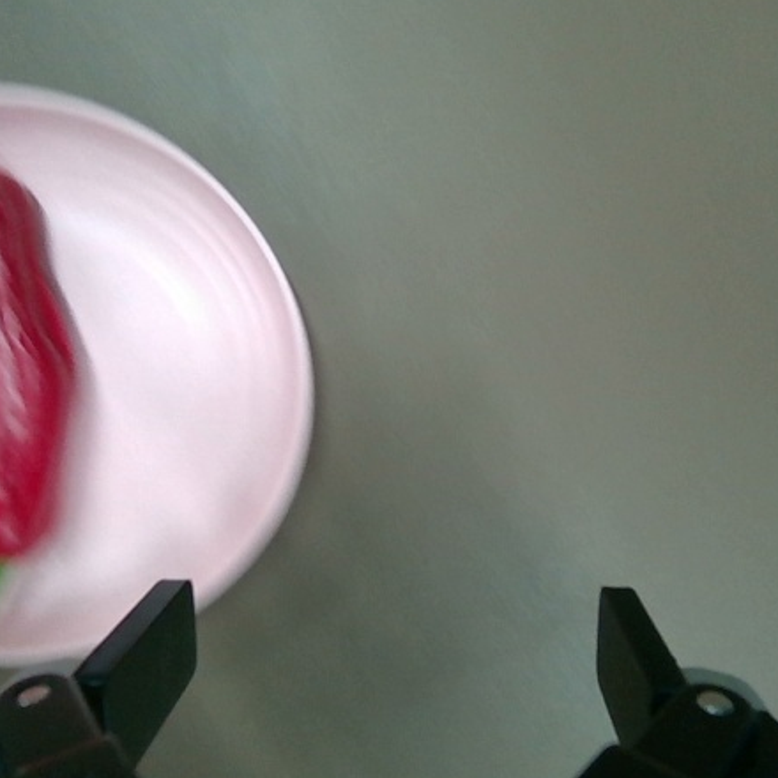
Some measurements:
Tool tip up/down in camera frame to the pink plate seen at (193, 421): up
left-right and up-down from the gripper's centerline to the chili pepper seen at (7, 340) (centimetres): left: 13.3, then up: 6.5
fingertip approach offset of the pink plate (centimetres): 10.6
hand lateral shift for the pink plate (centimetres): left: 8.6
